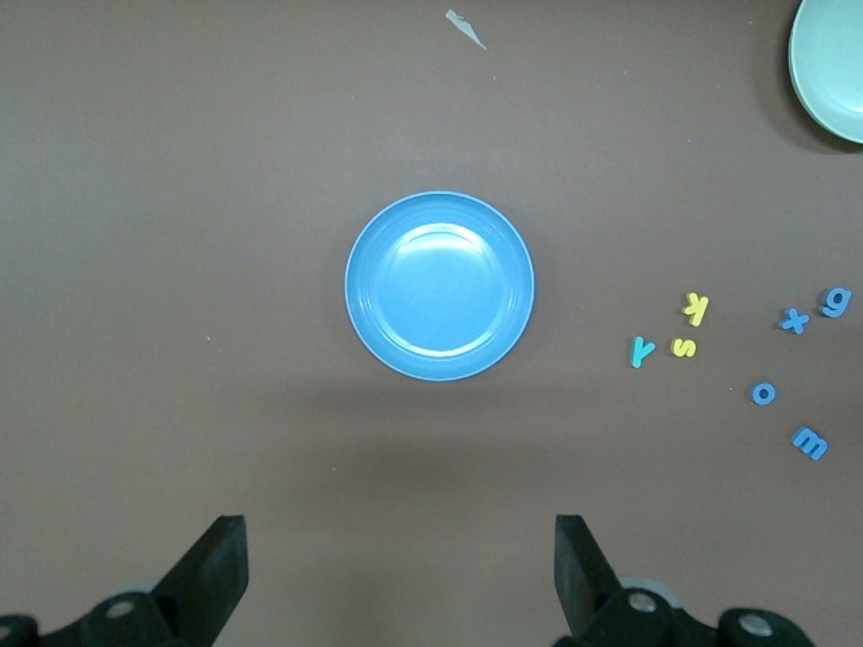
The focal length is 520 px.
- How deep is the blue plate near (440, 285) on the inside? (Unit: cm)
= 1.5
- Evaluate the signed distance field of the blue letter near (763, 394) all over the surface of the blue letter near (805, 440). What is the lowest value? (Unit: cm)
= 4.9
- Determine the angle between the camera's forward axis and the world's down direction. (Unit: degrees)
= 6
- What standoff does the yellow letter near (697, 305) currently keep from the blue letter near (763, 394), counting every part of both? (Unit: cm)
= 9.6
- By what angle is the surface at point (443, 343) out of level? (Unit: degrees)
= 4
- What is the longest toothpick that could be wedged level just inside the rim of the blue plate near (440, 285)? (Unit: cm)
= 18.5
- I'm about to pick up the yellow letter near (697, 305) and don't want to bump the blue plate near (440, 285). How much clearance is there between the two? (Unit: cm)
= 17.0
